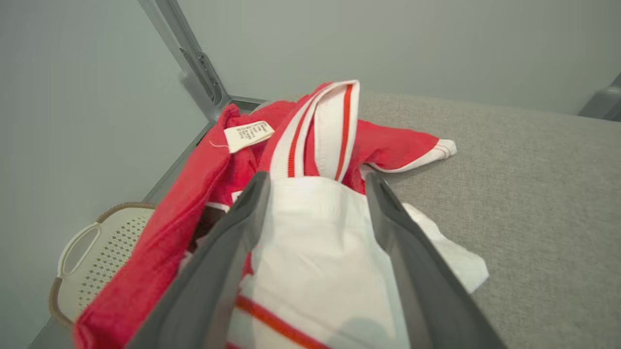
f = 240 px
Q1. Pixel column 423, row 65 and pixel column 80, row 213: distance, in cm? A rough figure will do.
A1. Roughly 78 cm in a straight line.

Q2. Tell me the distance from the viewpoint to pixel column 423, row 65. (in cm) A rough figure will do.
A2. The depth is 49 cm.

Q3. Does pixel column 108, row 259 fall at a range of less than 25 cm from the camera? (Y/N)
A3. N

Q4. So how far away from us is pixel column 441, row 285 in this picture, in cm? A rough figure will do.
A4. It's about 6 cm away.

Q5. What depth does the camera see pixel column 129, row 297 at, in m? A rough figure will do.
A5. Roughly 0.09 m.

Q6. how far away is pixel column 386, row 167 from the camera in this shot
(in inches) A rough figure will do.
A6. Looks like 7 in.

